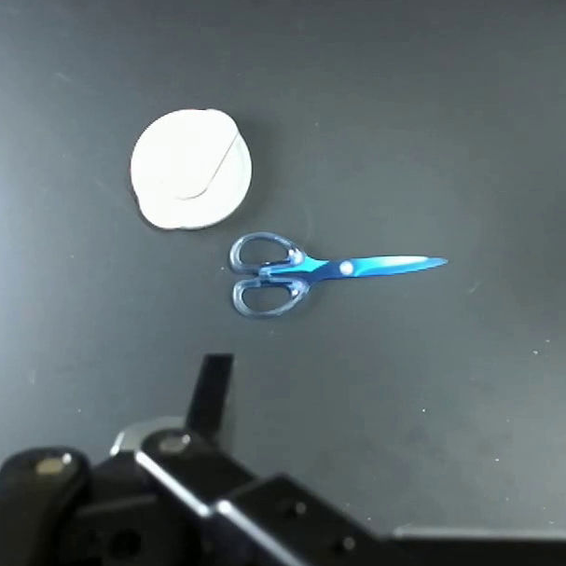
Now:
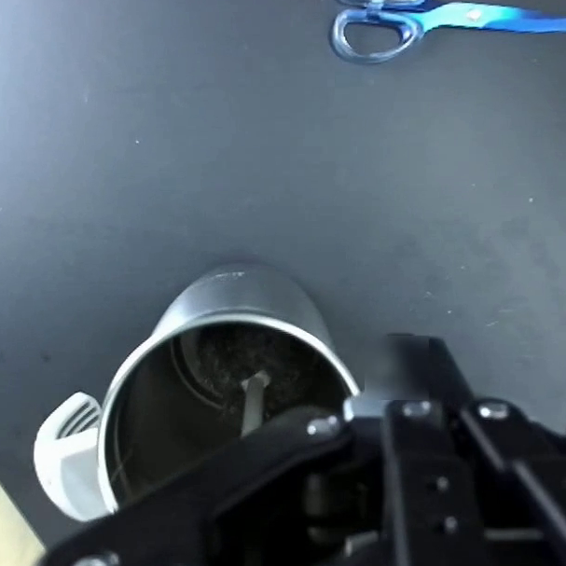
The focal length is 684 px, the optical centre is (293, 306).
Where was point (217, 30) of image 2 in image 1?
[137, 309]
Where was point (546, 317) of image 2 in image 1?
[456, 511]
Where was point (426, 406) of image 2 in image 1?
on the gripper
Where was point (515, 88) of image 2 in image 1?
[393, 320]
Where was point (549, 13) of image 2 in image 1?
[411, 257]
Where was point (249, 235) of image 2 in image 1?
hidden
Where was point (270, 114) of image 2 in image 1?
[190, 371]
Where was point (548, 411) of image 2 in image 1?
out of view
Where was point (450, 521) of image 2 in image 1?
on the gripper
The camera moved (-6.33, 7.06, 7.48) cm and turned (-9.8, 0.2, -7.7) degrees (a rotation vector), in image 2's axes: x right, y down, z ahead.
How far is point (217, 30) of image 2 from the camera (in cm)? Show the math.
Same point in image 1: (137, 309)
Lens distortion: small
Without the rotation = (137, 309) rotated by (9.8, -0.2, 7.7) degrees = (141, 170)
Shift in y = 170 − 30 = 140 px
Pixels from centre = 170 − 306 = -136 px
Depth = (focal length × move down − pixels from centre × move ahead) ÷ shift = (684 × 7.06 − (-136) × 7.48) ÷ 140 = (4829.04 − (-1017.28)) ÷ 140 = 5846.32 ÷ 140 = 41.8 cm
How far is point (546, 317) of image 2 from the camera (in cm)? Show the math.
Same point in image 1: (456, 511)
Lens distortion: small
Without the rotation = (456, 511) rotated by (9.8, -0.2, 7.7) degrees = (427, 408)
Shift in x = 427 − 546 = -119 px
Pixels from centre = 427 − 293 = 134 px
Depth = (focal length × move right − pixels from centre × move ahead) ÷ shift = (684 × (-6.33) − 134 × 7.48) ÷ (-119) = (-4329.72 − 1002.32) ÷ (-119) = -5332.04 ÷ (-119) = 44.8 cm
